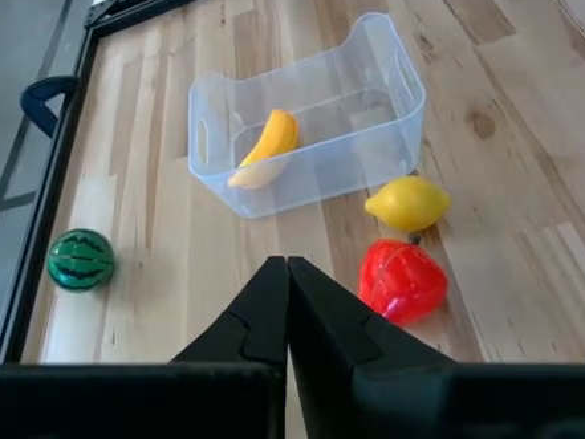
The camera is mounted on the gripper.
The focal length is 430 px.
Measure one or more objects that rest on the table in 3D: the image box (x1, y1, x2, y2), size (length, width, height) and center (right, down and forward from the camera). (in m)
- yellow lemon: [365, 176, 451, 233], [0.057, 0.035, 0.041], [0.092, -0.005, 0.346] m
- green watermelon: [48, 229, 115, 292], [0.054, 0.037, 0.057], [-0.200, 0.044, 0.404] m

